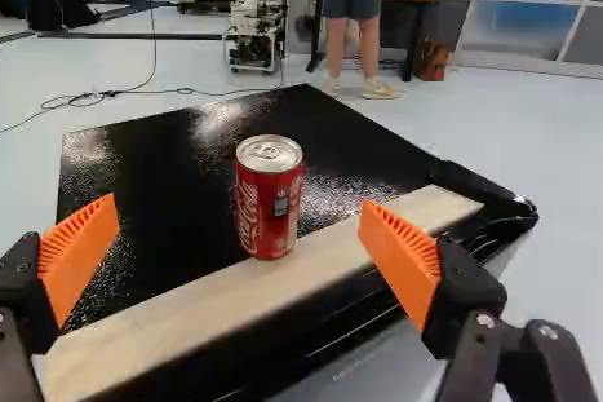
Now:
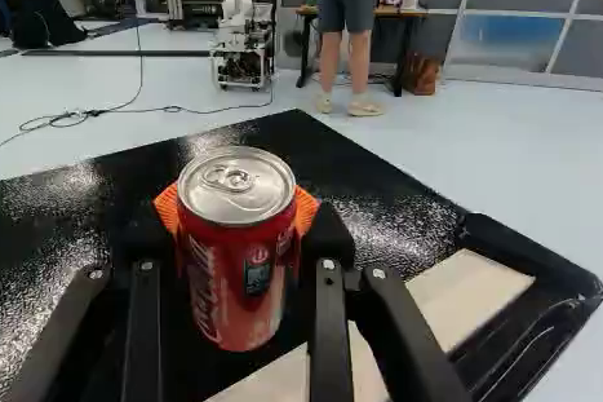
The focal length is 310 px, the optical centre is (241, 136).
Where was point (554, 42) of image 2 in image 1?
[567, 29]
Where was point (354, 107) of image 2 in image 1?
[365, 91]
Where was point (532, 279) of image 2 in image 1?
[482, 205]
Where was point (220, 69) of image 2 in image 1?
[231, 52]
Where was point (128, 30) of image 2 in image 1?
[140, 13]
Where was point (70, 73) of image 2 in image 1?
[85, 55]
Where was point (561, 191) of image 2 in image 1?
[560, 175]
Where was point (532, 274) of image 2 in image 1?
[482, 201]
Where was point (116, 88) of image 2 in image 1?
[130, 70]
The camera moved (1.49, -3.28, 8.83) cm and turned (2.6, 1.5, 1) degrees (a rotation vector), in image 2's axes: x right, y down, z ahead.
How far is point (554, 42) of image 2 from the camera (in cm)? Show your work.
Match in image 1: (567, 29)
Lens distortion: too large to triangulate
Depth: about 275.5 cm
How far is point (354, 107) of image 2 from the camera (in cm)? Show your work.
Match in image 1: (365, 91)
Lens distortion: small
With the camera's turn undone = (365, 91) rotated by (-2.6, -1.5, -1) degrees = (354, 104)
Disparity in y = 104 - 107 = -3 px, too small to triangulate
Depth: about 254.2 cm
